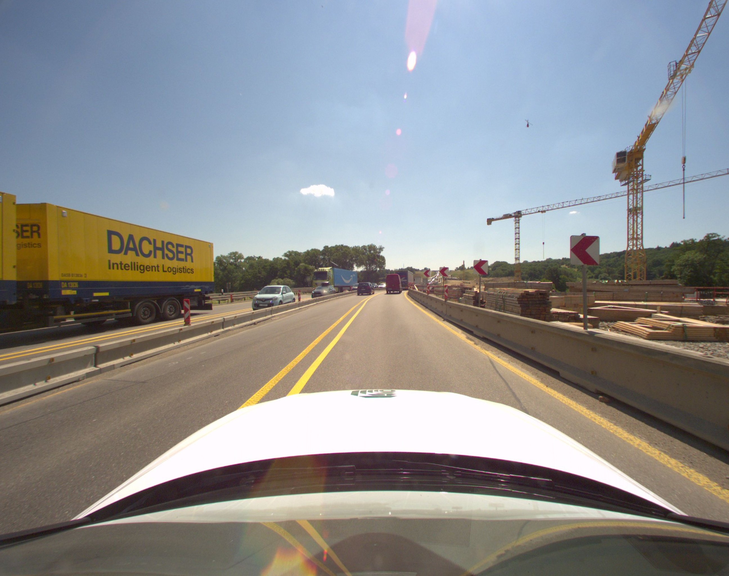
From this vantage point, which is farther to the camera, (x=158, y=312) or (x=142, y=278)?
(x=158, y=312)

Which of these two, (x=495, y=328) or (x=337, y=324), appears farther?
(x=337, y=324)

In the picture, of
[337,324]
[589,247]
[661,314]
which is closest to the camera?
[589,247]

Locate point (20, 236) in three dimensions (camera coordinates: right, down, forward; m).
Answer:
(-9.22, -1.29, 7.19)

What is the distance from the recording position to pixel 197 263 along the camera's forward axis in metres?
14.3

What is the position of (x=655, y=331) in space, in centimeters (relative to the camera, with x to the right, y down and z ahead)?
(974, 153, 929)

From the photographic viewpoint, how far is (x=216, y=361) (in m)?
5.60

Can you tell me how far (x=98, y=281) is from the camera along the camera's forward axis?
923 centimetres

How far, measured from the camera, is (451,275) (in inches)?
593

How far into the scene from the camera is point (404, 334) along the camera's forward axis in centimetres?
867

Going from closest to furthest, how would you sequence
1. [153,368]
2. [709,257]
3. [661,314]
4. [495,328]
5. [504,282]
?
[153,368] < [495,328] < [661,314] < [504,282] < [709,257]

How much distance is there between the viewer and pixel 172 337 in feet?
22.0

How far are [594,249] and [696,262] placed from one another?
96.8m

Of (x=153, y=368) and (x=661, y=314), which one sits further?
(x=661, y=314)

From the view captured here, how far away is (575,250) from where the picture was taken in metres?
4.68

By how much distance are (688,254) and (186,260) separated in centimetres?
10445

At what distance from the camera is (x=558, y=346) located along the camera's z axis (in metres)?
4.68

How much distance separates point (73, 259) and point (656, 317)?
22.8 meters

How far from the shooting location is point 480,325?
8166mm

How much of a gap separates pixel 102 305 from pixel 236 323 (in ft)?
14.9

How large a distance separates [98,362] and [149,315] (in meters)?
7.83

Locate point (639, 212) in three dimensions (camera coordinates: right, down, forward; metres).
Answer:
(49.52, -13.44, 50.04)

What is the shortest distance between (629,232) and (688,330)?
58.1 meters
